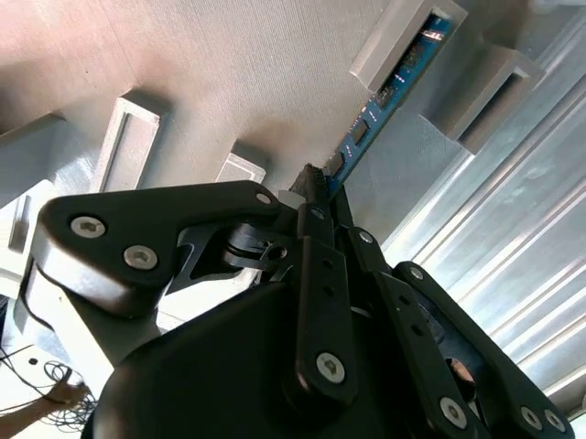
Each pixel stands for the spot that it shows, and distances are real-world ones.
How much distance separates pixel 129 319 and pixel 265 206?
2.12 inches

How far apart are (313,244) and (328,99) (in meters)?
0.07

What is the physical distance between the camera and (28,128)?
0.14m

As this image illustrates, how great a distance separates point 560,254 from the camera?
7.83 inches

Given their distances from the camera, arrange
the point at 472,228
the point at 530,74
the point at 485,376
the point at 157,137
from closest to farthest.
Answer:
the point at 485,376 < the point at 530,74 < the point at 157,137 < the point at 472,228

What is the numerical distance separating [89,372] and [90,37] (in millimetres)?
127

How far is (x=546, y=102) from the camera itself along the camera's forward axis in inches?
6.10

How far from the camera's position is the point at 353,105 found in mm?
151

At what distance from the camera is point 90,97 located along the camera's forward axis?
0.492 feet

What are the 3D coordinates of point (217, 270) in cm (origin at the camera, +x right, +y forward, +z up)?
(-2.3, 11.1, -1.6)

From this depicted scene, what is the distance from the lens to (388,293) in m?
0.10

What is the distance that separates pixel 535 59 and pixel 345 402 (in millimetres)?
154

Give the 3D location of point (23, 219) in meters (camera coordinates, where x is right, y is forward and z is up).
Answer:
(-0.143, 0.191, -0.001)

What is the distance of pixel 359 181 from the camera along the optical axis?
0.555 feet

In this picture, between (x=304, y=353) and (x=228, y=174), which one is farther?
(x=228, y=174)

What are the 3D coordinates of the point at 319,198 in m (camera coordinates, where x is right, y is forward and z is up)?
(0.011, 0.141, 0.007)

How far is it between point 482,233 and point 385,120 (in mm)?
100

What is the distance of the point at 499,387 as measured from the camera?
0.09 metres

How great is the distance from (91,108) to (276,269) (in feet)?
0.36

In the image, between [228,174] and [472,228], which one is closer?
[228,174]

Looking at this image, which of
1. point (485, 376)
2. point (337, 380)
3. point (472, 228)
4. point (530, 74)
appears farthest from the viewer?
point (472, 228)

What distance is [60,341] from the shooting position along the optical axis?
0.08m
